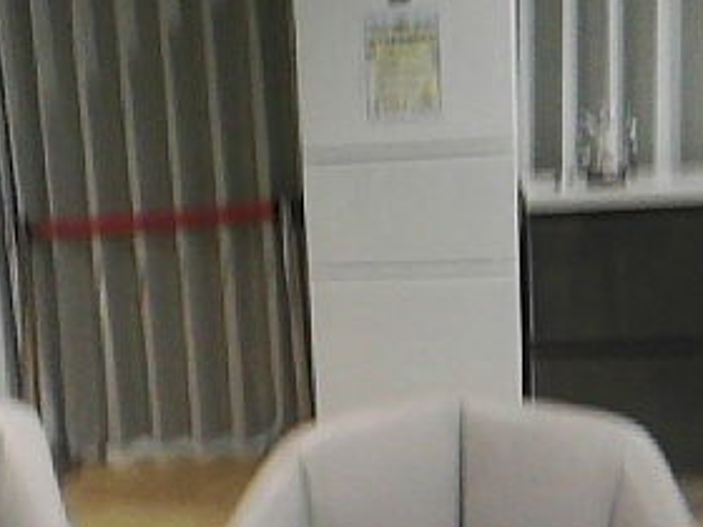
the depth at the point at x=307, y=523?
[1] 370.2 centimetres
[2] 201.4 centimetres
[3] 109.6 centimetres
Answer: 3
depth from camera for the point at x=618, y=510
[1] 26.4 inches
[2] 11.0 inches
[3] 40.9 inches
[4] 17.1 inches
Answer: 3
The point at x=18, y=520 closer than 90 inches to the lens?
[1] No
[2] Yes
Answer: 2
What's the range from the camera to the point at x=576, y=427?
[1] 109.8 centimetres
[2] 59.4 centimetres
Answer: 1
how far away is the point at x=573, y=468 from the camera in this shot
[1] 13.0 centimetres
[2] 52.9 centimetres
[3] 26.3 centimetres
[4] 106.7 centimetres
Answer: 4
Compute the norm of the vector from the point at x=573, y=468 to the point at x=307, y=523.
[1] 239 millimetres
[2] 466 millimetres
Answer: 1
